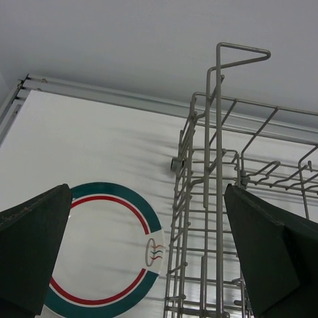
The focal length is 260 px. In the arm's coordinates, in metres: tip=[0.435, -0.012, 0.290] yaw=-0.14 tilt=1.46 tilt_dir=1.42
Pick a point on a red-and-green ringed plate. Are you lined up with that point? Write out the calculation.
Red-and-green ringed plate: pixel (109, 265)
Going straight down, the gripper lands at: (128, 276)
Error right in the image ≈ -0.028 m
Error up in the image ≈ 0.015 m
Image right, in the arm's axes = (cos(yaw), sin(yaw)) = (cos(-0.14), sin(-0.14)) = (0.990, -0.140)
Image up, in the arm's axes = (-sin(yaw), cos(yaw)) = (0.140, 0.990)
Move = error right × image right + error up × image up = -0.028 × (0.990, -0.140) + 0.015 × (0.140, 0.990) = (-0.026, 0.019) m
Goal = tip + move = (0.435, -0.012) + (-0.026, 0.019) = (0.409, 0.007) m
Length of the move = √((-0.026)² + 0.019²) = 0.032 m
Lined up (within 0.02 m)? 0.032 ≥ 0.02, so no
